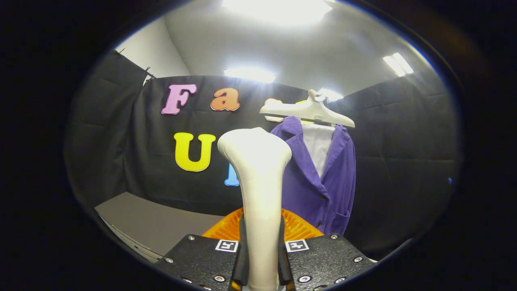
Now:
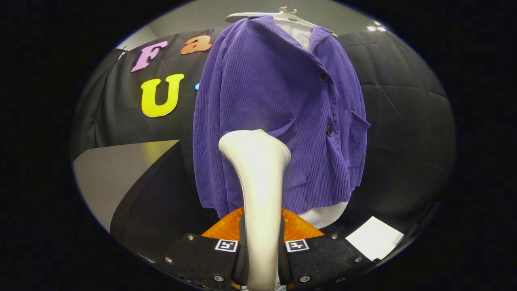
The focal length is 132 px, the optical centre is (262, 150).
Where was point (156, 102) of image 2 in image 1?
[190, 158]
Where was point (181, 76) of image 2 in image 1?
[213, 138]
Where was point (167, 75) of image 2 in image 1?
[199, 132]
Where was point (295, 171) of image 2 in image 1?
hidden
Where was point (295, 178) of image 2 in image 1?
hidden
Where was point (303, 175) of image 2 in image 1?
hidden
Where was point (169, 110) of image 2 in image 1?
[202, 169]
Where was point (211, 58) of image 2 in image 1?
hidden
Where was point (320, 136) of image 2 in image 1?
hidden
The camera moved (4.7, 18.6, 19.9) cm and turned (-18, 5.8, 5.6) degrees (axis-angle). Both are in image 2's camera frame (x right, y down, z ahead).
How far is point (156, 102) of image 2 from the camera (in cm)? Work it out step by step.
In image 1: (190, 158)
Lens distortion: too large to triangulate
Depth by eye ~ 54.5 cm
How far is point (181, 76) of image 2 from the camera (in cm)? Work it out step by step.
In image 1: (213, 138)
Lens distortion: too large to triangulate
Depth by eye ~ 56.7 cm
